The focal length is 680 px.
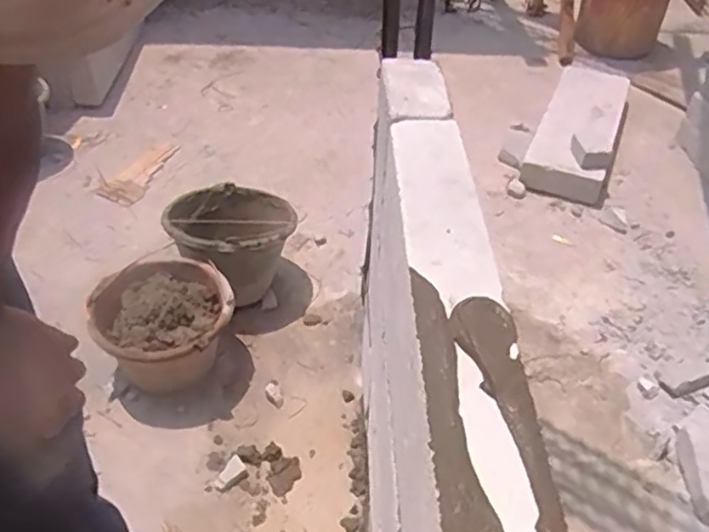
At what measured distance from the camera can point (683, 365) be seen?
1.28 m

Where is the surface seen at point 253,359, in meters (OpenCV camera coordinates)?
(-0.186, 0.173, 1.261)

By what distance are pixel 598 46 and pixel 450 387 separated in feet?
7.02

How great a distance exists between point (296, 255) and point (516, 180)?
600 millimetres

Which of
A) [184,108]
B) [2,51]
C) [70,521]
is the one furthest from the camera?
[184,108]

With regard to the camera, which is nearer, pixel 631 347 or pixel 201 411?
pixel 201 411

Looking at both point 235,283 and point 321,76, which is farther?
point 321,76

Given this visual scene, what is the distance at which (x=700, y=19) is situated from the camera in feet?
7.92

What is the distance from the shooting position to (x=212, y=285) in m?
1.21

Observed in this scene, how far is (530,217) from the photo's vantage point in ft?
5.34

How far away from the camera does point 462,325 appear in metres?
0.50

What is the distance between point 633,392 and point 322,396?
1.844ft

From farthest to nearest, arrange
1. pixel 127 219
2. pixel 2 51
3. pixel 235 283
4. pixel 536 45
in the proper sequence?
pixel 536 45 > pixel 127 219 > pixel 235 283 > pixel 2 51

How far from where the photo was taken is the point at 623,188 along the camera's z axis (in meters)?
1.71

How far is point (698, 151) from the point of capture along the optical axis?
176.8cm

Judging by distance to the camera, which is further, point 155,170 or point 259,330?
point 155,170

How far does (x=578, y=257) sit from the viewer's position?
1526mm

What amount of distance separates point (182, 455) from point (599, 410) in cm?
72.4

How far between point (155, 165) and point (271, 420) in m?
0.82

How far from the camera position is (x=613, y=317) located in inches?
54.19

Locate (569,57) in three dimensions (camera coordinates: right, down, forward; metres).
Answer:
(0.678, -0.660, 2.158)

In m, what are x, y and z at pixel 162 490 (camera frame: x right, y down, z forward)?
(-0.299, 0.351, 1.066)

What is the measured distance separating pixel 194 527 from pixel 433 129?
703mm
